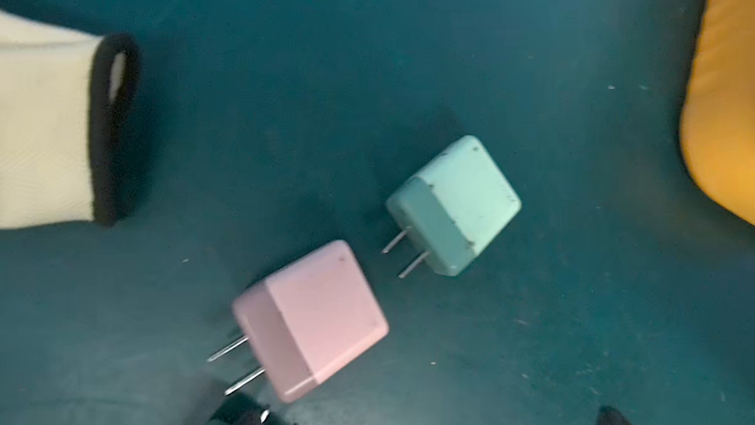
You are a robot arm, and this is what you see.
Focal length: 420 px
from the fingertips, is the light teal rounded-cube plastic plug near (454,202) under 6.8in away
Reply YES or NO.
YES
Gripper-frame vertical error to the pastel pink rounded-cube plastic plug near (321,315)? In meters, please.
down by 0.028m
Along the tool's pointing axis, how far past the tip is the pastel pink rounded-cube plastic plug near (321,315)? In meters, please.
0.053m
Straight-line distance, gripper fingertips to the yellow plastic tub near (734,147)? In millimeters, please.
190mm
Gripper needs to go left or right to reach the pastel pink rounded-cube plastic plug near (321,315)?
left
